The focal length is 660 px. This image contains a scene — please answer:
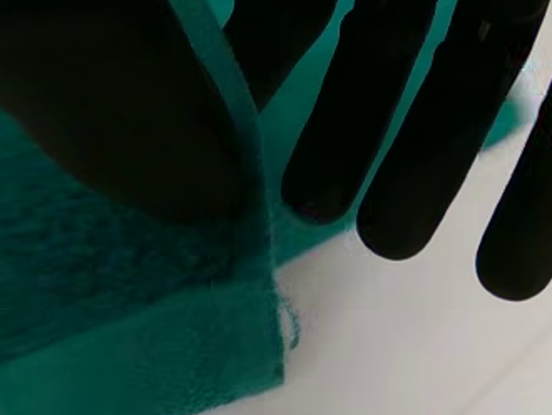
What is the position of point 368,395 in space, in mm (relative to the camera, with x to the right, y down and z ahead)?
(38, 76, 260)

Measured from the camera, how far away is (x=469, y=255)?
30.9 centimetres

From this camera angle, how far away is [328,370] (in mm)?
251

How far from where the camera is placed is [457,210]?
31.1cm

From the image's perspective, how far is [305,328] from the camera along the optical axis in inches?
9.77

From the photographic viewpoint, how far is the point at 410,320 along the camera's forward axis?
278 millimetres

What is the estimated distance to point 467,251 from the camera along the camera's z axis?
1.012 ft

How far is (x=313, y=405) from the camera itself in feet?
0.80

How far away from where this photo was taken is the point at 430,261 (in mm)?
292

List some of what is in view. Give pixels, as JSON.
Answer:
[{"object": "towel", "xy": [86, 335]}]
